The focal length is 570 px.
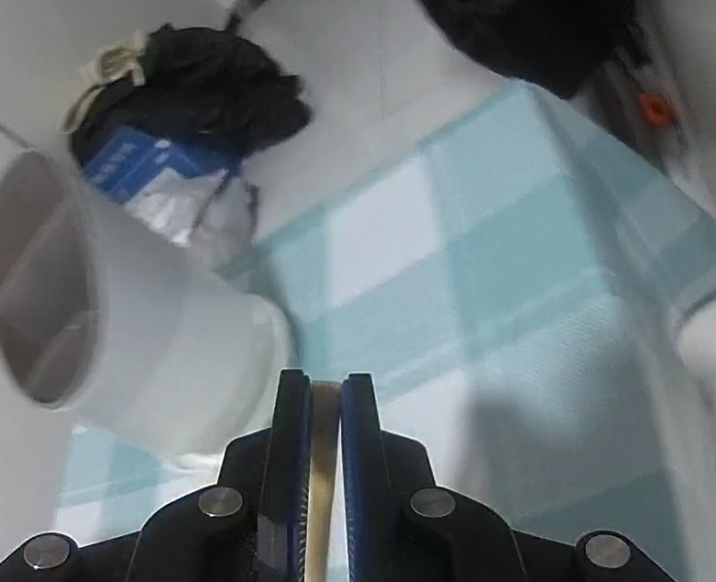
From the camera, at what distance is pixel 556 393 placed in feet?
0.653

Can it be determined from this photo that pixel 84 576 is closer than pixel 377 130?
Yes

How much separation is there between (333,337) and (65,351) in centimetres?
13.9

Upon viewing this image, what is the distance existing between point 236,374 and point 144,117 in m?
1.121

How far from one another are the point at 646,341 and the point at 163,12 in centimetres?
223.5

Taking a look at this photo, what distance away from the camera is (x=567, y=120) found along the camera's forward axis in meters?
0.299

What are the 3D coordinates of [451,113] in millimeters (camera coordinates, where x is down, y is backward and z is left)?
(-339, -1042, -183)

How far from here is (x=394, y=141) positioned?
1119mm

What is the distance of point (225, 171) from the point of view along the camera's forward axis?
132.8 cm

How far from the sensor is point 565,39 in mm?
383

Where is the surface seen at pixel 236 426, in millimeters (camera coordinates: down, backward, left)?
(71, -284, 62)

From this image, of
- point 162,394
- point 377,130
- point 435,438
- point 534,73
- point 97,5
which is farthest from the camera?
point 97,5

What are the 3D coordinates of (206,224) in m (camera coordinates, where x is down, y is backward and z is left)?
(-0.147, -1.230, 0.338)

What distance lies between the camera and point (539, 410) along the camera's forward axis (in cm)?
20.0

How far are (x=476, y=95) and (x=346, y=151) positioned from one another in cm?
32.5

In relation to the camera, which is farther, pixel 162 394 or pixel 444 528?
pixel 162 394

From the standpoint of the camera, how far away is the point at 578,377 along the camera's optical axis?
196 millimetres

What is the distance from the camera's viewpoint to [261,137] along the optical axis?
4.553 ft

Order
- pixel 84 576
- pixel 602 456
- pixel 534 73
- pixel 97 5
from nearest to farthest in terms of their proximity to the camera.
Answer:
pixel 84 576 → pixel 602 456 → pixel 534 73 → pixel 97 5

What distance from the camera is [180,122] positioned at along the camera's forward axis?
1.248 meters

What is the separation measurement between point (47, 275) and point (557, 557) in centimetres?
27.5

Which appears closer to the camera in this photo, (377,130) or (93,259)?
(93,259)

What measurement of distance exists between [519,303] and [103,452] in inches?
13.25
